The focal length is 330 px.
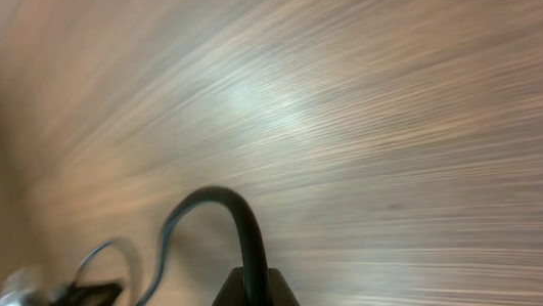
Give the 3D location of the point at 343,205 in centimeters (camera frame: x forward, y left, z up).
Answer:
(29.7, -6.3, -4.7)

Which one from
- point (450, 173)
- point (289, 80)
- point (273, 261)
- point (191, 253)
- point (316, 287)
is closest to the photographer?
point (450, 173)

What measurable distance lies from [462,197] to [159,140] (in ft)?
1.117

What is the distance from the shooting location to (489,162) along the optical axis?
0.749ft

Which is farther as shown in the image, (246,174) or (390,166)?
(246,174)

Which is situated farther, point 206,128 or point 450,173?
point 206,128

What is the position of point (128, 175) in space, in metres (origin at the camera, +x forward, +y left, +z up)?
(0.487, 0.215, -0.034)

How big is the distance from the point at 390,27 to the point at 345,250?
7.55 inches

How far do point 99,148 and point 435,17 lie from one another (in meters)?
0.489

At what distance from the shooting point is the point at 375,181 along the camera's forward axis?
276mm

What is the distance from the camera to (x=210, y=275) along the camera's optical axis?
43.1cm

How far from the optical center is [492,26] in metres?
0.211

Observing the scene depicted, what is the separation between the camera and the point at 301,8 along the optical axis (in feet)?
0.909

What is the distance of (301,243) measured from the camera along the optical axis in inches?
13.16

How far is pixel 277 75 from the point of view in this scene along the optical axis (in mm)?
304

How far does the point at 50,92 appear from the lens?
1.873ft

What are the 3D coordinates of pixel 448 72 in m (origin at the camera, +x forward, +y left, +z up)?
(0.229, -0.119, 0.054)

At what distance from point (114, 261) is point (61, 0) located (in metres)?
0.438

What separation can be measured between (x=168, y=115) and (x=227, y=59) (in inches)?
4.67

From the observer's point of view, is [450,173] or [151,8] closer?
[450,173]

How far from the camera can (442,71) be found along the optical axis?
0.760ft

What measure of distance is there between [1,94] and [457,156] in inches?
34.61

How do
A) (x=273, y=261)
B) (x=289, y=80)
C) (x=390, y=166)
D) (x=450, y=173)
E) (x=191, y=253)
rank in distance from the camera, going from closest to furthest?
(x=450, y=173), (x=390, y=166), (x=289, y=80), (x=273, y=261), (x=191, y=253)
